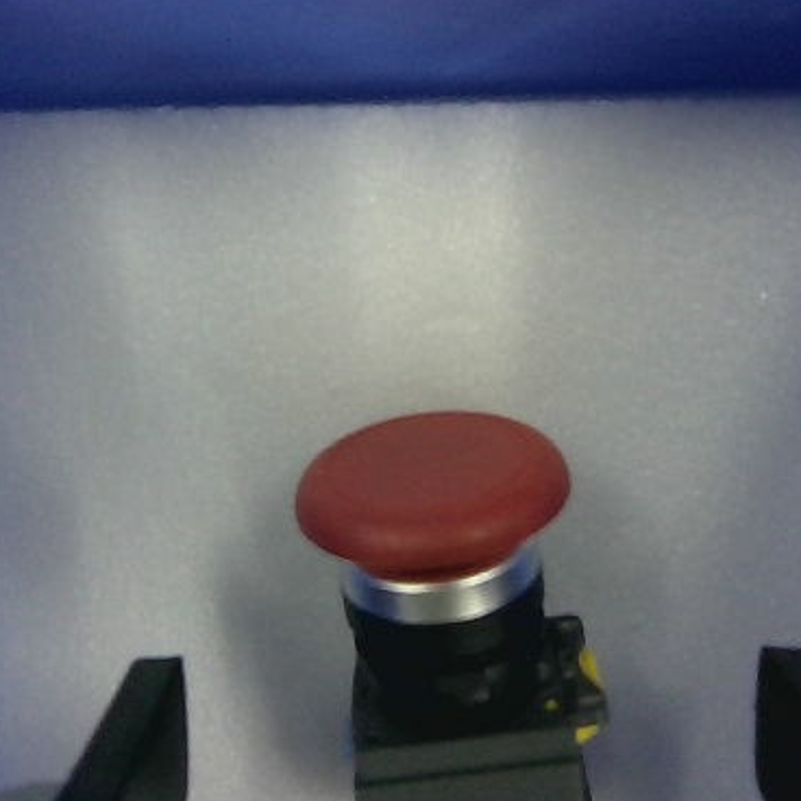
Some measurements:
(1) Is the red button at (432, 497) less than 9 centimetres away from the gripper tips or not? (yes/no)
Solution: yes
